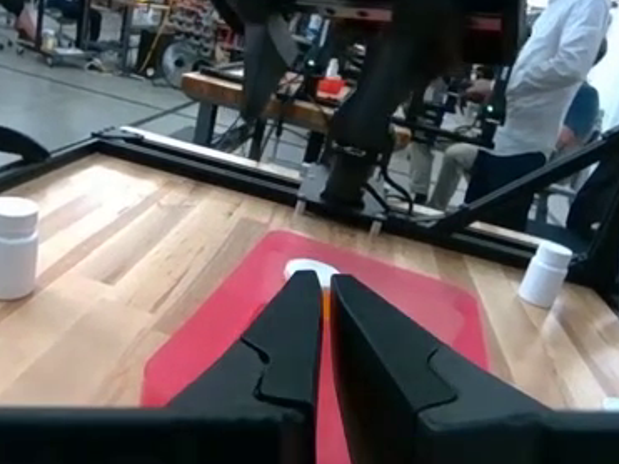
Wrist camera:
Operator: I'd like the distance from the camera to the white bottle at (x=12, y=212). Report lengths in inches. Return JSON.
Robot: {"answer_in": 15.4}
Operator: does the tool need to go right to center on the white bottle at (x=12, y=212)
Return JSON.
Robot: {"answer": false}
